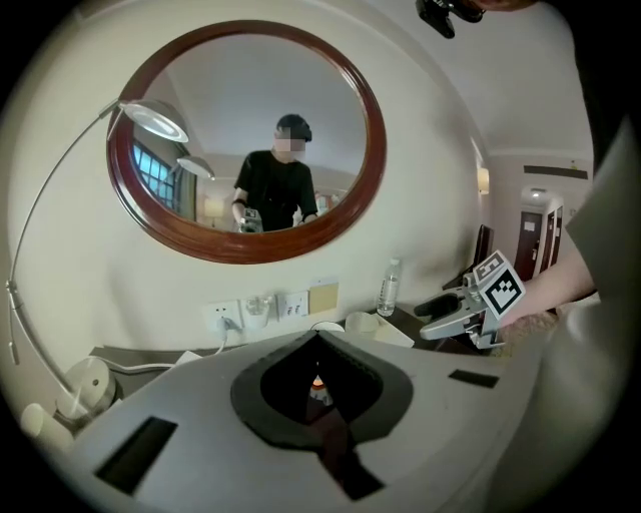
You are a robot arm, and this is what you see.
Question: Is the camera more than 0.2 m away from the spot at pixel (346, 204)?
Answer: Yes.

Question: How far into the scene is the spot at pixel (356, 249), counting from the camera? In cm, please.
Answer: About 48.2 cm.

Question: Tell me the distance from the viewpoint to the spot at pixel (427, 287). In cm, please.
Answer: About 80.2 cm.

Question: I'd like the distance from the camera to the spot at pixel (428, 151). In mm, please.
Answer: About 588 mm.

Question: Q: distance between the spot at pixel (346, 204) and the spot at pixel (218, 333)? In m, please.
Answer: About 0.491 m.

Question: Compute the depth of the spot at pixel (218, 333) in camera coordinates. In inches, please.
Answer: About 13.3 in.

